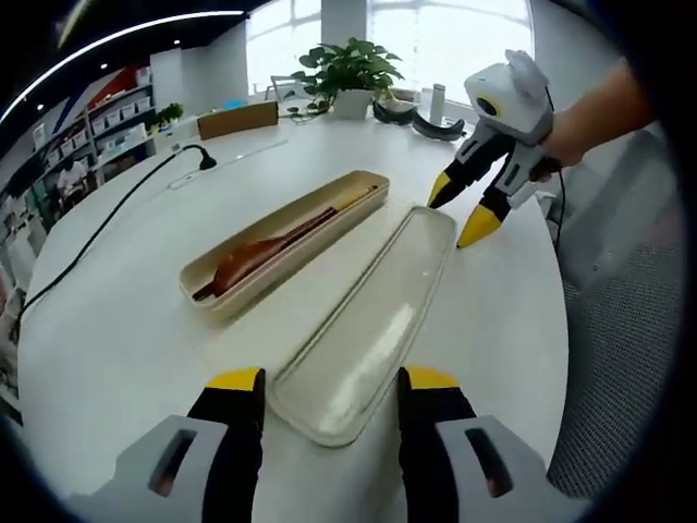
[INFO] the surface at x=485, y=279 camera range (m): 0.178
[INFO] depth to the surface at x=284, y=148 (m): 0.445
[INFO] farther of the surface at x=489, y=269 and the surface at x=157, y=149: surface at x=157, y=149
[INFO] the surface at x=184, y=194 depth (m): 0.299
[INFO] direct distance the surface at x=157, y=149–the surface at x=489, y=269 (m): 3.083
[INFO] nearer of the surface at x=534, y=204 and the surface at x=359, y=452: surface at x=359, y=452
